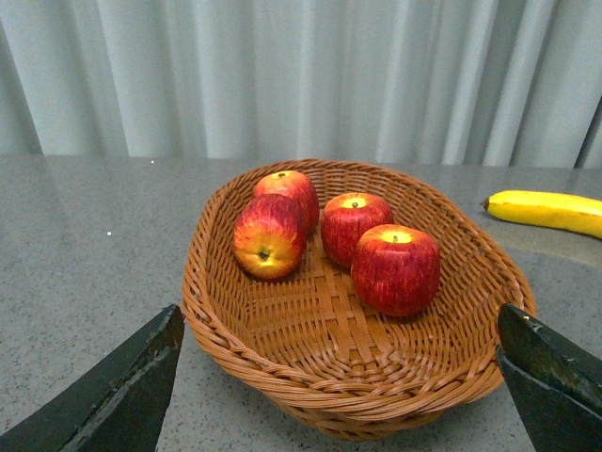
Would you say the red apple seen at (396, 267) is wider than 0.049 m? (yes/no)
Yes.

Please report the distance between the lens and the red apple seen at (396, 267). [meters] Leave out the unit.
0.272

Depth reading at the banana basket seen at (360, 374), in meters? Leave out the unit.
0.256

